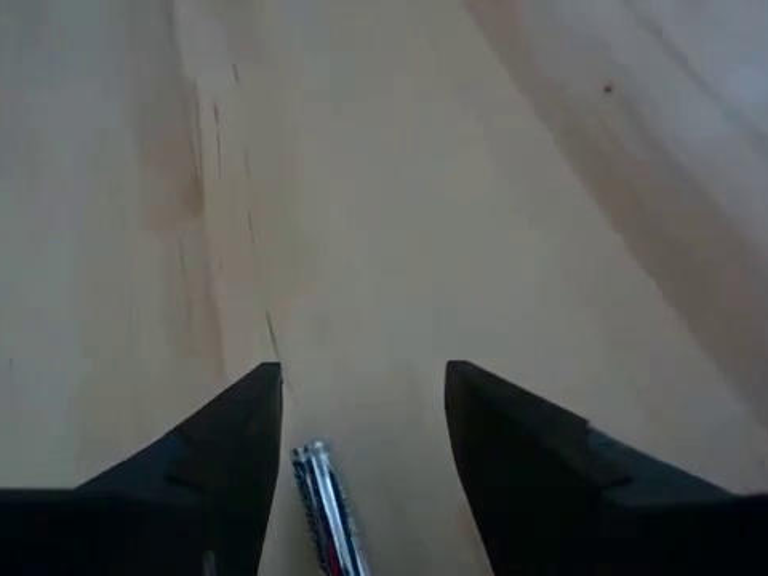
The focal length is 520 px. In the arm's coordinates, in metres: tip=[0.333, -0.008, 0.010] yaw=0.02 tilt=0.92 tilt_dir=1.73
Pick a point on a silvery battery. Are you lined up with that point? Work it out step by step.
Silvery battery: at (333, 528)
Where the gripper would land if lowered vertically: (368, 413)
Gap right in the image: about -0.009 m
Gap up in the image: about -0.027 m
Image right, in the arm's axes = (cos(yaw), sin(yaw)) = (cos(0.02), sin(0.02)) = (1.000, 0.020)
Image up, in the arm's axes = (-sin(yaw), cos(yaw)) = (-0.020, 1.000)
Move = gap right * image right + gap up * image up = -0.009 * (1.000, 0.020) + (-0.027) * (-0.020, 1.000) = (-0.008, -0.027) m
Target = tip + move = (0.333, -0.008) + (-0.008, -0.027) = (0.325, -0.035) m
Distance to move = sqrt((-0.008)^2 + (-0.027)^2) = 0.028 m
Lined up (within 0.02 m)? 0.028 >= 0.02, so no
